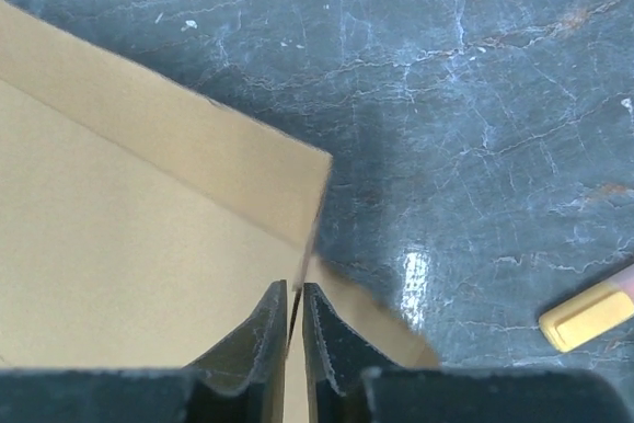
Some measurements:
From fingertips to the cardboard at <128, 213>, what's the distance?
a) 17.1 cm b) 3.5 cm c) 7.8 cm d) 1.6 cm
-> a)
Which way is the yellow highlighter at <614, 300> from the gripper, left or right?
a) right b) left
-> a)
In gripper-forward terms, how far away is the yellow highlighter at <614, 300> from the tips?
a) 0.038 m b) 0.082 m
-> a)
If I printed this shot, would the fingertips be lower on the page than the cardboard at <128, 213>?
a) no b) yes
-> b)
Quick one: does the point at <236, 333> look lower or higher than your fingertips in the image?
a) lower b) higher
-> a)
